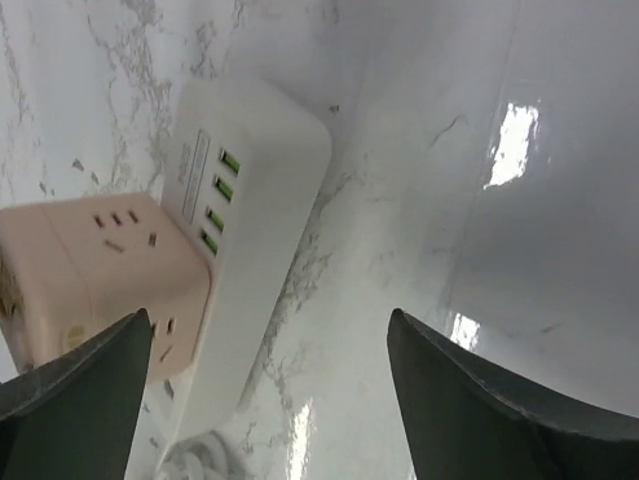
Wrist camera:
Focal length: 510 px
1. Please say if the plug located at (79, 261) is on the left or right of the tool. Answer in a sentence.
To center on the plug located at (79, 261), the arm must translate left.
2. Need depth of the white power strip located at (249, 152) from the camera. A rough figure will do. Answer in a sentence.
In camera coordinates, the white power strip has a depth of 0.15 metres.
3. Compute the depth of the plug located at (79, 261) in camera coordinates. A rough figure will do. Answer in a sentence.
The camera is separated from the plug located at (79, 261) by 0.16 metres.
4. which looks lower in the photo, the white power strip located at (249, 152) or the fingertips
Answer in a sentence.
The fingertips are lower in the photo.
